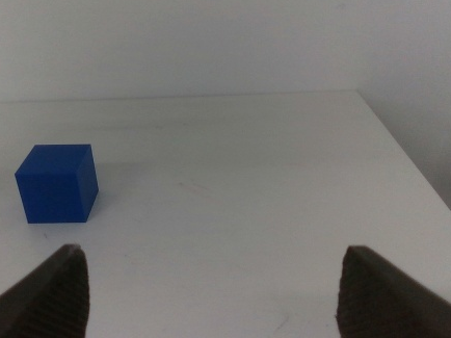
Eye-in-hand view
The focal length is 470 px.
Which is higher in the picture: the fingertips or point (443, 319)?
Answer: the fingertips
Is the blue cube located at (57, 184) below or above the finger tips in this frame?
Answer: above
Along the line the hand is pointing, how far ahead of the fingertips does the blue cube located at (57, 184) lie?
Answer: 10 in
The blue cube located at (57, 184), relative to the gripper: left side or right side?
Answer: left
